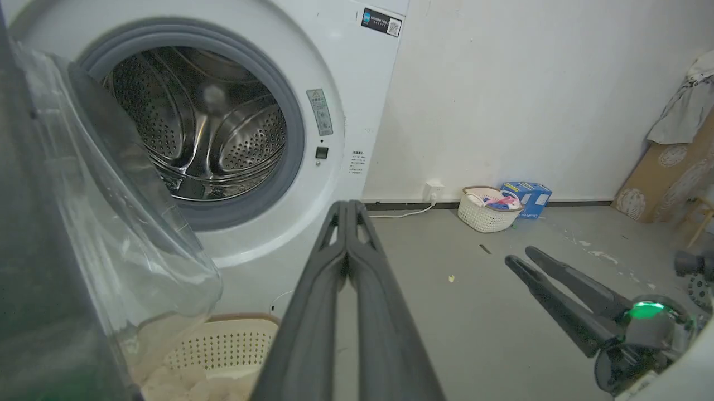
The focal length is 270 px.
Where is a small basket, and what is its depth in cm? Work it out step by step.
Position in the image: (485, 208)
Edge pixels: (461, 196), (513, 223)
Apparent span = √((513 − 461)² + (223 − 196)²) = 59 px
Physical span ≈ 28.1 cm
Distance = focal length × physical span / apparent span = 270 × 28.1 / 59 = 128.6 cm
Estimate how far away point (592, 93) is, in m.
1.316
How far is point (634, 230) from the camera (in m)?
1.592
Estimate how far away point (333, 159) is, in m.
0.510
